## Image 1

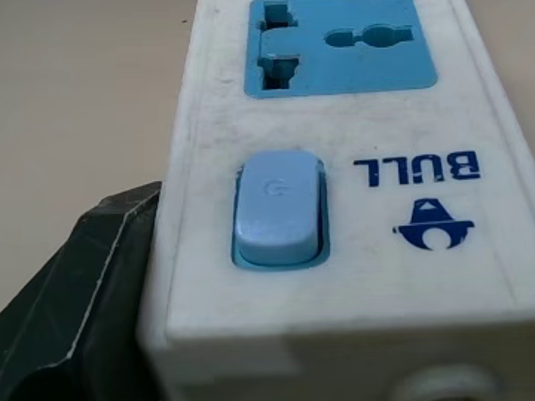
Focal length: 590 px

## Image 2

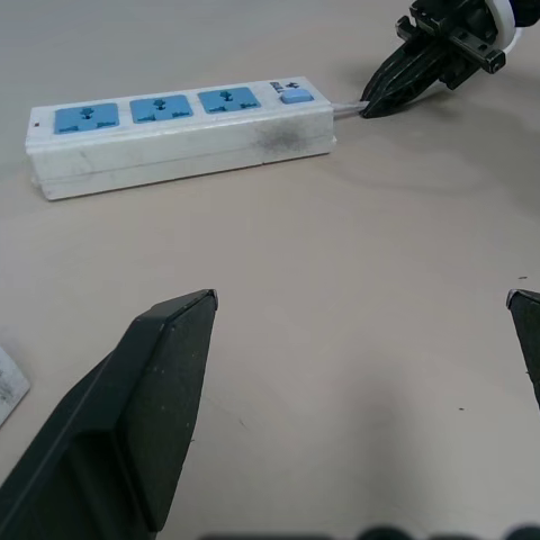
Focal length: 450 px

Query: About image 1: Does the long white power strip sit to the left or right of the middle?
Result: right
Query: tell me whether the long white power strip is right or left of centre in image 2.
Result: left
